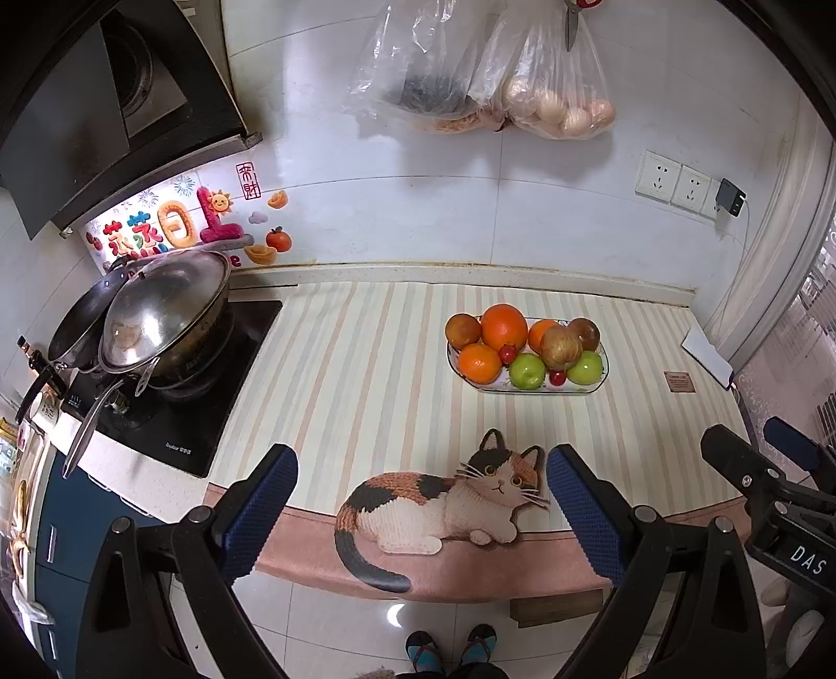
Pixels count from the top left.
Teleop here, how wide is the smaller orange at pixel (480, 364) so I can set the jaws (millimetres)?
65

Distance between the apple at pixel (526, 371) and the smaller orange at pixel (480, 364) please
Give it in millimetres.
69

